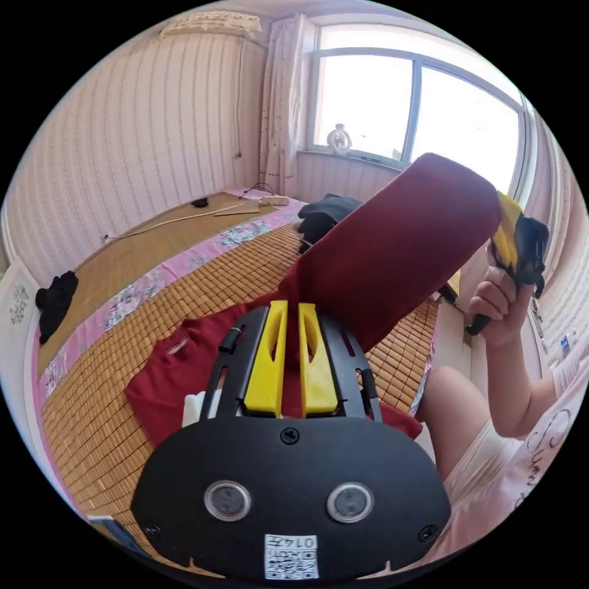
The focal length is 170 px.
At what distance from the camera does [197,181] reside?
111.2 cm

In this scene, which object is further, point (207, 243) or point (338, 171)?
point (338, 171)

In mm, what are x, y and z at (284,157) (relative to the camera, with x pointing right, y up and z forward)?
(-105, 1270, 1227)

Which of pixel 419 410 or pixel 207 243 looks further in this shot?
pixel 207 243

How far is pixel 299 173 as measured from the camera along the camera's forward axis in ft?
4.500

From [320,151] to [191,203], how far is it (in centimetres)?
118.4

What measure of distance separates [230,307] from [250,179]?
5.234ft

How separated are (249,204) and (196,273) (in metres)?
0.724

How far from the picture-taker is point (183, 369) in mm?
326

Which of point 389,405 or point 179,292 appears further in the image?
point 179,292

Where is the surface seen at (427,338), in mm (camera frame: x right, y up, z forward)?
(388, -113, 421)

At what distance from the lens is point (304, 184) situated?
1411 mm

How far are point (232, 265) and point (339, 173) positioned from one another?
1.244m

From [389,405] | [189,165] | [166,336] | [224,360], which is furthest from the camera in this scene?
[189,165]

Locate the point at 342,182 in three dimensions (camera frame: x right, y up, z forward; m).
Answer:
(0.378, 0.976, 1.211)

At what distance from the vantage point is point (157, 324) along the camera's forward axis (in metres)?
0.406

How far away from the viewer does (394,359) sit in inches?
15.00

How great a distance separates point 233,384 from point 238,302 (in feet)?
1.444

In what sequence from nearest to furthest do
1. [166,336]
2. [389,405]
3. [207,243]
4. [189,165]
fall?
[389,405]
[166,336]
[207,243]
[189,165]

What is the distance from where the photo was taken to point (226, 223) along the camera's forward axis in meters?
0.826

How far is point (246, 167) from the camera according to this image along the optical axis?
4.378ft

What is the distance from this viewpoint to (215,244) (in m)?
0.688

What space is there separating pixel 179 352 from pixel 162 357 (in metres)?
0.049
